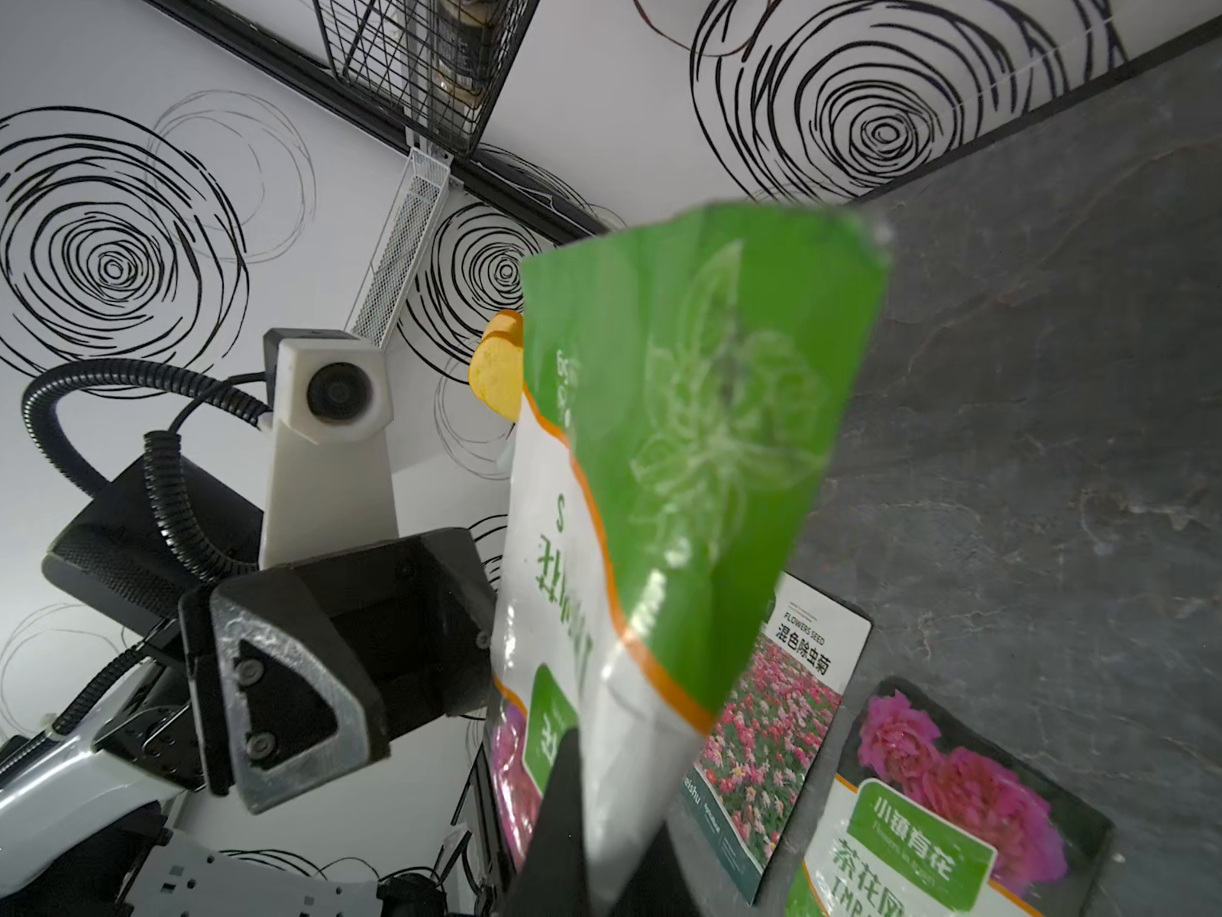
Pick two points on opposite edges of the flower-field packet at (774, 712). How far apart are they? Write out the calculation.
Real span ≈ 17.1 cm
Endpoints: (715, 849), (825, 596)
Apparent span = √((825 - 715)² + (849 - 596)²) = 276 px
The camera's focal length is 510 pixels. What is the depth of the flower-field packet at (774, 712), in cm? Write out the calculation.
Depth = focal length × real span / apparent span = 510 × 17.1 / 276 = 31.6 cm
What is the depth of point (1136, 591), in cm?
20.3
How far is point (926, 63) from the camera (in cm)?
36.6
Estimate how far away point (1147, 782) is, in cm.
18.1
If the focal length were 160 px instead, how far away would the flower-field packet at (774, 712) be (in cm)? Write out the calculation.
Depth = focal length × real span / apparent span = 160 × 17.1 / 276 = 9.9 cm
